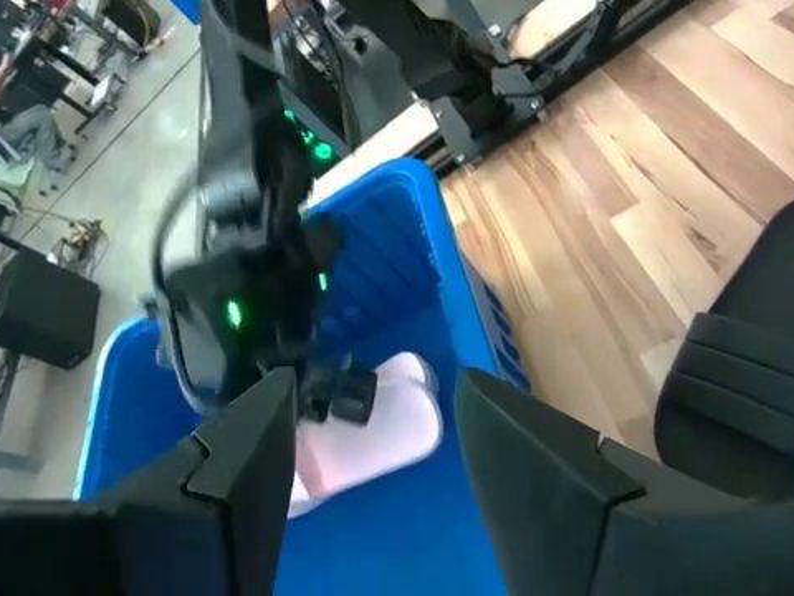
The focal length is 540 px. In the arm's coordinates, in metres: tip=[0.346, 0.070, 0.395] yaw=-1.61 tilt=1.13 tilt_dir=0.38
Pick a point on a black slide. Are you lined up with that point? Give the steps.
Black slide: pixel (751, 394)
Spot straight below the gripper: below the picture
Gap right in the picture ≈ 0.054 m
Gap up in the picture ≈ 0.114 m
Picture right, in the arm's axes = (cos(yaw), sin(yaw)) = (cos(-1.61), sin(-1.61)) = (-0.039, -0.999)
Picture up, in the arm's axes = (-sin(yaw), cos(yaw)) = (0.999, -0.039)
Move = gap right × picture right + gap up × picture up = 0.054 × (-0.039, -0.999) + 0.114 × (0.999, -0.039) = (0.112, -0.058) m
Target = tip + move = (0.346, 0.070) + (0.112, -0.058) = (0.458, 0.012) m
Length of the move = √(0.112² + (-0.058)²) = 0.126 m
Lined up (within 0.02 m)? 0.126 ≥ 0.02, so no
